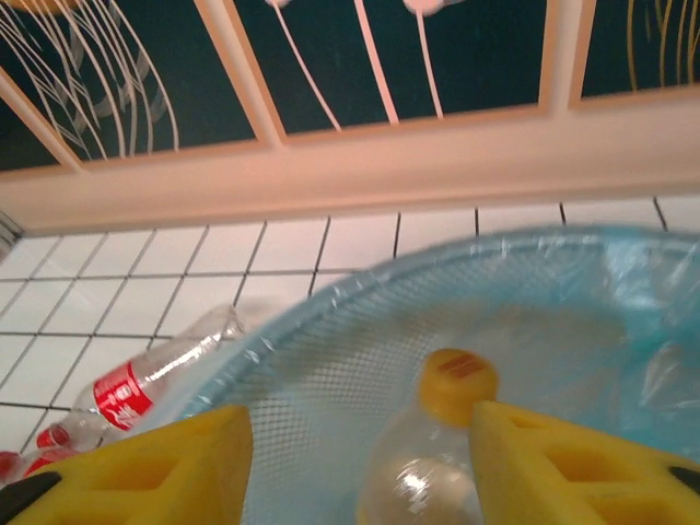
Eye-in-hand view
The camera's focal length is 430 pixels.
Prompt: The bottle at (111,405) sits on which side of the fingers, left or right?
1: left
2: right
Response: 1

Prompt: In gripper-forward terms, how far away is the bottle at (111,405) from the tips?
1: 26 cm
2: 12 cm
Response: 1

